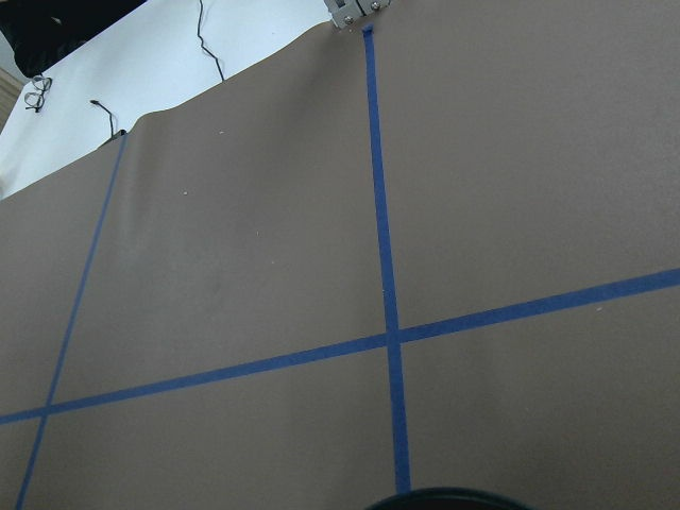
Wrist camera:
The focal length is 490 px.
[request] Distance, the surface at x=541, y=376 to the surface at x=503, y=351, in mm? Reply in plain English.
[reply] Estimated: 27 mm.
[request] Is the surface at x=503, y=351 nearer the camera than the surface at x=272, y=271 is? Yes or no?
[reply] yes
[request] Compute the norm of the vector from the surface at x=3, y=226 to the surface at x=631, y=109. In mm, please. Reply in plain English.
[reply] Roughly 887 mm.
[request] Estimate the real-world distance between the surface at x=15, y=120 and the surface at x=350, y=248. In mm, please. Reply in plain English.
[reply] approx 1154 mm
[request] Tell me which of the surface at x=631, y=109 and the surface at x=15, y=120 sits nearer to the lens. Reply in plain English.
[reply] The surface at x=631, y=109 is closest.
